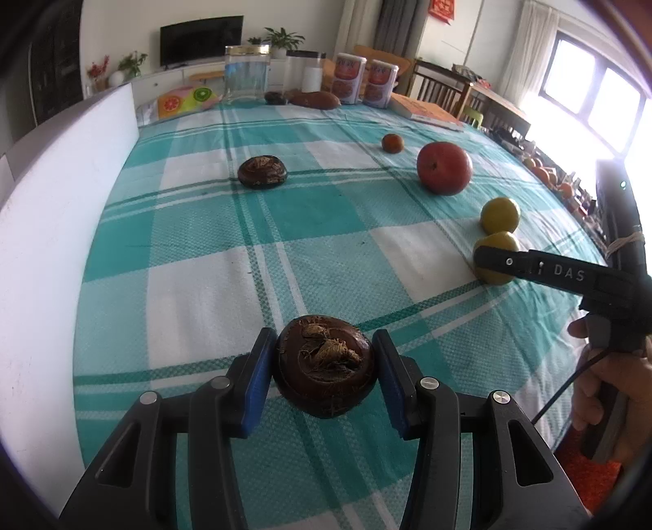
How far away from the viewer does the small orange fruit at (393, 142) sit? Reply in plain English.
In camera coordinates, the small orange fruit at (393, 142) has a depth of 12.4 inches.
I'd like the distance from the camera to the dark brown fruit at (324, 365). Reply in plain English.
Relative to the camera, the dark brown fruit at (324, 365) sits at a depth of 3.8 inches.
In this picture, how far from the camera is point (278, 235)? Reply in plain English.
In camera coordinates, point (278, 235) has a depth of 7.5 inches.
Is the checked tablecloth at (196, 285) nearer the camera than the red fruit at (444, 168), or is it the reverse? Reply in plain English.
Weighing the checked tablecloth at (196, 285) against the red fruit at (444, 168) for camera distance, the nearer is the checked tablecloth.
